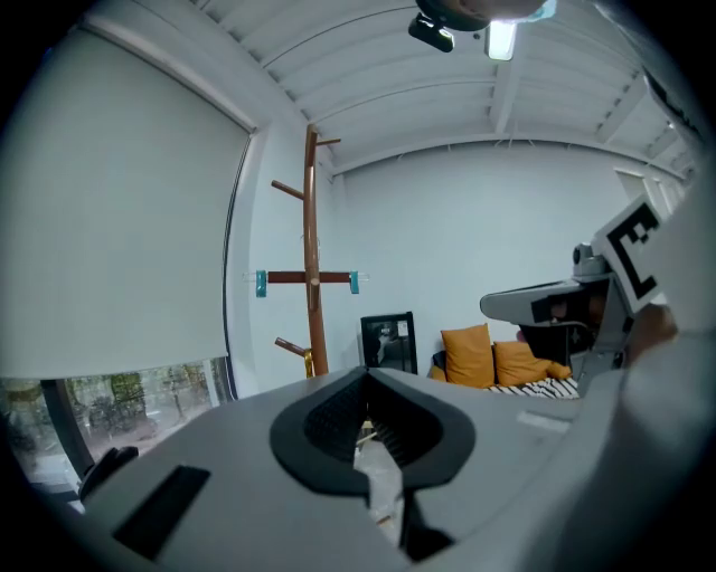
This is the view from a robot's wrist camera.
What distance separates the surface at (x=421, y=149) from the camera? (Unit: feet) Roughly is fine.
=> about 5 feet
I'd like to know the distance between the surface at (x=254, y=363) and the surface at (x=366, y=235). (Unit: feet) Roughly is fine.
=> about 5 feet
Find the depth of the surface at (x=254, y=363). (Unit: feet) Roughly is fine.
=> about 2 feet
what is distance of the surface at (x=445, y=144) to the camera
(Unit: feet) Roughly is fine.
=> about 5 feet
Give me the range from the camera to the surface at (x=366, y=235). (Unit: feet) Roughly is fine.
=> about 6 feet
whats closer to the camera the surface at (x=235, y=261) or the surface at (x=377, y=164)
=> the surface at (x=235, y=261)
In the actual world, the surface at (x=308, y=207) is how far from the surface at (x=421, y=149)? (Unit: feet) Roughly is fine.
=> about 6 feet
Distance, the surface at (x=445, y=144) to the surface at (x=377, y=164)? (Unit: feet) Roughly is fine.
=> about 3 feet
